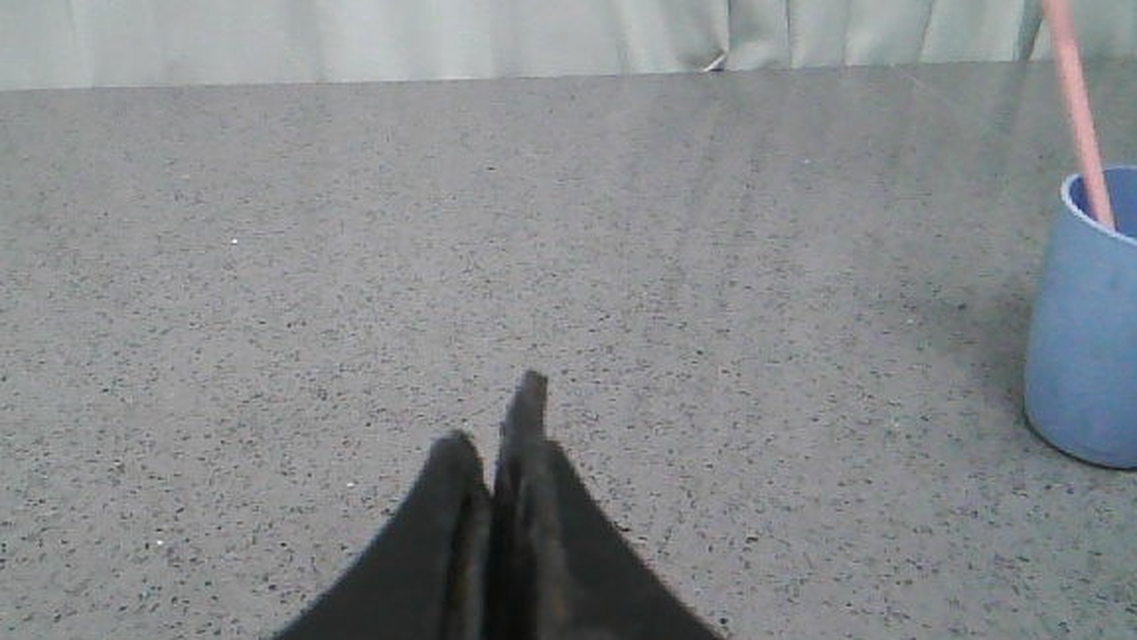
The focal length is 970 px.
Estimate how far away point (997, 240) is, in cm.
57.1
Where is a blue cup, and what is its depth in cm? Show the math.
Position in the image: (1082, 340)
Edge pixels: (1080, 178), (1080, 457)
Size in pixels = 457 − 178 = 279 px
Actual size ≈ 11.2 cm
Depth = focal length × actual size / size in pixels = 970 × 11.2 / 279 = 38.9 cm
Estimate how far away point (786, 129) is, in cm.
72.1
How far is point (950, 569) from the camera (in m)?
0.349
